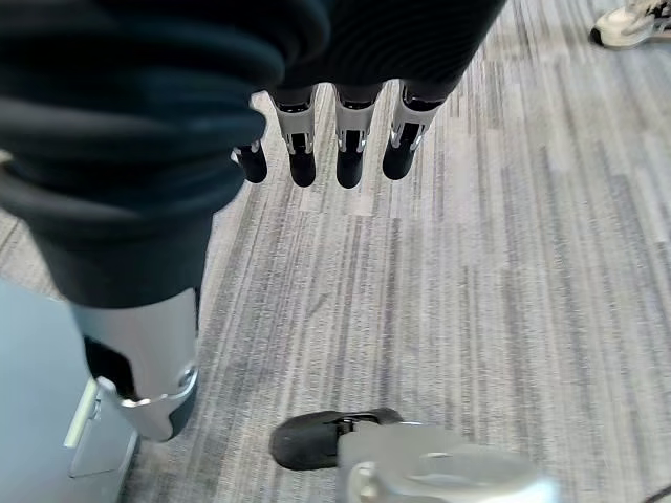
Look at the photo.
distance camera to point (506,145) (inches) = 27.8
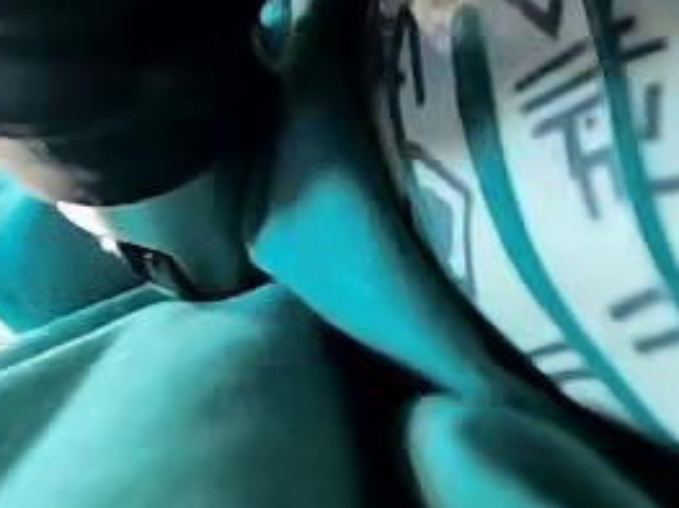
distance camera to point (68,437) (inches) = 3.2
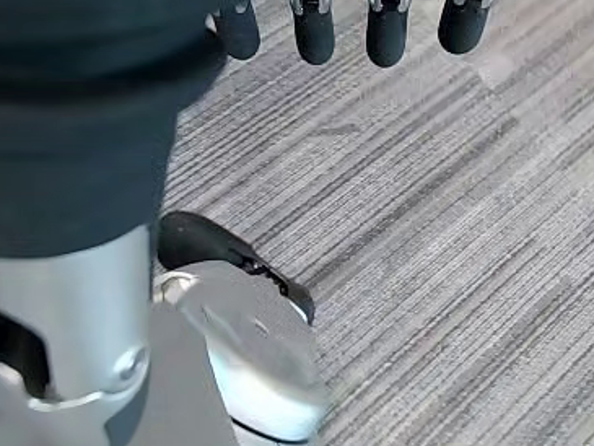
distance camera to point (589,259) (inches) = 22.7
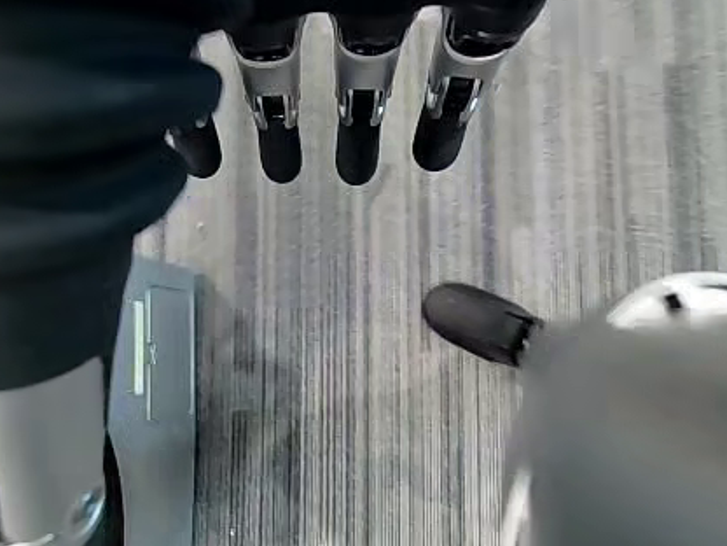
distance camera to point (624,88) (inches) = 25.8
